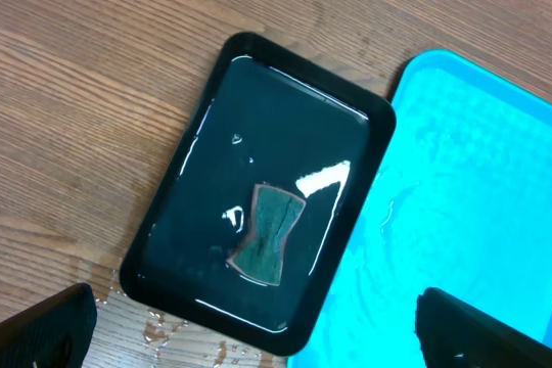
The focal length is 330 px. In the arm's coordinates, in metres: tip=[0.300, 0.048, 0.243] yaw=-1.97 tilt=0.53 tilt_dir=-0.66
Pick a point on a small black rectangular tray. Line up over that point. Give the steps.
Small black rectangular tray: pixel (233, 256)
Where the gripper would land: (219, 229)
Error right in the image ≈ 0.014 m
Error up in the image ≈ -0.025 m
Image right, in the arm's axes = (cos(yaw), sin(yaw)) = (cos(-1.97), sin(-1.97)) = (-0.389, -0.921)
Image up, in the arm's axes = (-sin(yaw), cos(yaw)) = (0.921, -0.389)
Move = error right × image right + error up × image up = 0.014 × (-0.389, -0.921) + (-0.025) × (0.921, -0.389) = (-0.028, -0.003) m
New position = tip + move = (0.300, 0.048) + (-0.028, -0.003) = (0.272, 0.045) m
Length of the move = √((-0.028)² + (-0.003)²) = 0.028 m
Lined up before moving (within 0.02 m)? 0.028 ≥ 0.02, so no
